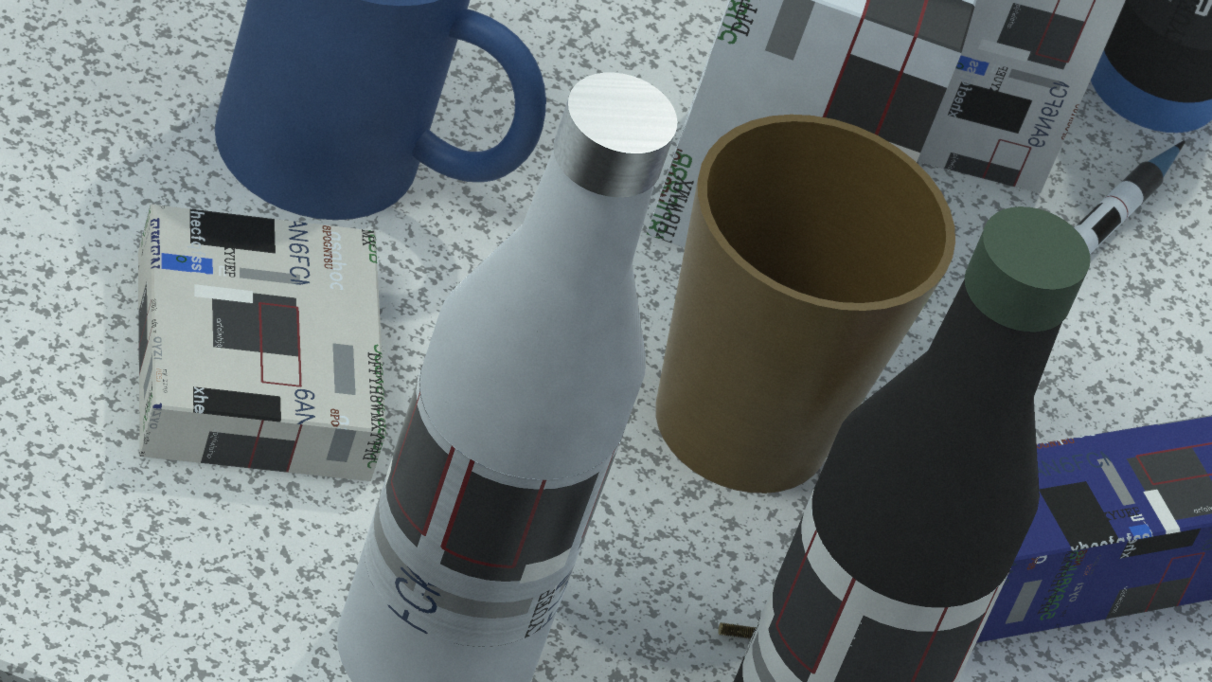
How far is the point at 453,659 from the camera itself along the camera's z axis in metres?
1.465

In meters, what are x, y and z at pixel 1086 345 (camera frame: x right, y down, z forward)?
(0.158, 0.001, 1.665)

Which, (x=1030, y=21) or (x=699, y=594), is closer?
(x=699, y=594)

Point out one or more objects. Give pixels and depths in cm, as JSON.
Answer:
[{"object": "cup", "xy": [771, 341], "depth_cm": 152.2}, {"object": "box", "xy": [259, 344], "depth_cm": 154.2}]

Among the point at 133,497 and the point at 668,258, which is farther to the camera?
the point at 668,258

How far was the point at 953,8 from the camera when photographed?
5.173 feet

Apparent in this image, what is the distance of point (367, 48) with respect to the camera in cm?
156.3

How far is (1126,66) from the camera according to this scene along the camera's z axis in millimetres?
1733

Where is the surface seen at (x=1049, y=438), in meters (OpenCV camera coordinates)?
(0.143, 0.031, 1.631)

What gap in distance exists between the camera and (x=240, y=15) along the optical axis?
1.672 m

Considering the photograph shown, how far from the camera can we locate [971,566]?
140.1 centimetres

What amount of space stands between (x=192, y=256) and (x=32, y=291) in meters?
0.052

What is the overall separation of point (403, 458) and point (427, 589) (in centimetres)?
4.0

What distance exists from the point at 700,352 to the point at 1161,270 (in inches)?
8.67

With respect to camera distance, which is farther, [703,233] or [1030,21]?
[1030,21]

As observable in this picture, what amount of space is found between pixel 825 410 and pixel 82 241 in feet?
0.788

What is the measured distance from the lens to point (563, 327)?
4.517ft

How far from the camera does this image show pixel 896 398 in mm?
1391
